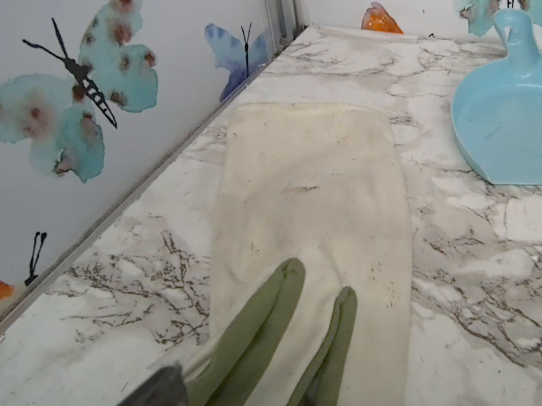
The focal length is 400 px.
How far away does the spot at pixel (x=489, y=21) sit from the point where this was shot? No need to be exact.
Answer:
Roughly 407 mm.
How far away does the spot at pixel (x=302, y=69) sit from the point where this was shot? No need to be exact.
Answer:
Roughly 407 mm.
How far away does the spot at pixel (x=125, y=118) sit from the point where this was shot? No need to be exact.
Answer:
Roughly 389 mm.
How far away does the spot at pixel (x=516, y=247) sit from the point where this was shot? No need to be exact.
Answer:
Roughly 214 mm.
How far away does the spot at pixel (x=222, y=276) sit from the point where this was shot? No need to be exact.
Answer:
Roughly 234 mm.
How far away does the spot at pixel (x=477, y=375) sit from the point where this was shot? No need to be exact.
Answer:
Roughly 178 mm.
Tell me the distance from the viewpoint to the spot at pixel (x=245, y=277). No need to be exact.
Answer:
The spot at pixel (x=245, y=277) sits about 223 mm away.
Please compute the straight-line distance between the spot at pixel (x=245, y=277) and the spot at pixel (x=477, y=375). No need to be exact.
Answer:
approx 121 mm
